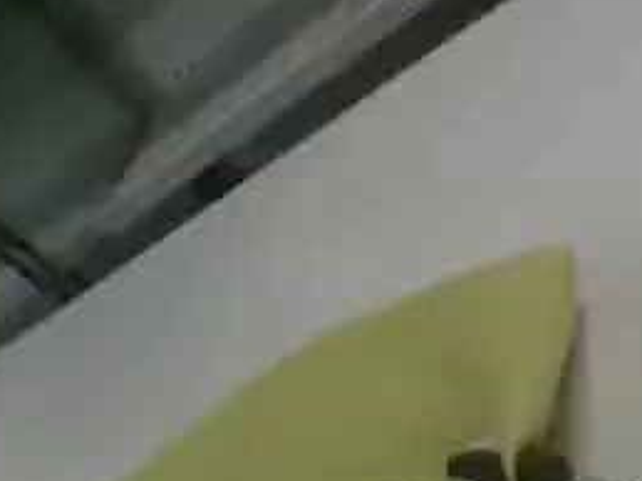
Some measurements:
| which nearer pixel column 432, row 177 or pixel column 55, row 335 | Pixel column 432, row 177. |
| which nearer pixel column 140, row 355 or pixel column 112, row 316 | Pixel column 140, row 355. |
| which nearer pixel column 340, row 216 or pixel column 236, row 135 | Pixel column 340, row 216. |
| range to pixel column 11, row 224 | 47 in. |
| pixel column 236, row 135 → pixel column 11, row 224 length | 13 in. |
